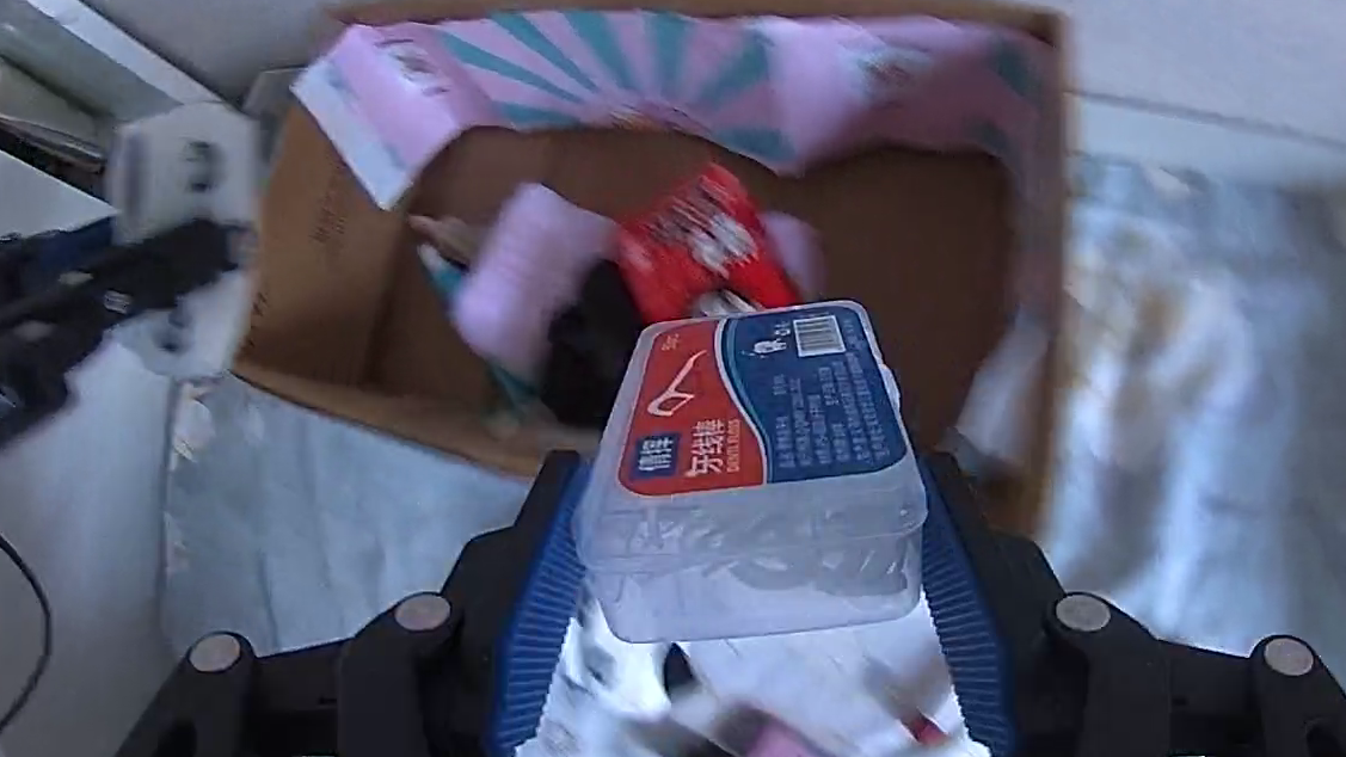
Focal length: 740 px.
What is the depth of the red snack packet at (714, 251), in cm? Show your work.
True size ≈ 5.1 cm
Edge pixels: (629, 292), (764, 228)
Apparent size = sqrt((764 - 629)^2 + (292 - 228)^2) = 149 px
Distance = focal length * true size / apparent size = 740 * 5.1 / 149 = 25.3 cm
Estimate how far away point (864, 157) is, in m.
0.30
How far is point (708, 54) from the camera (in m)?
0.26
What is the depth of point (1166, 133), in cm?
25.2
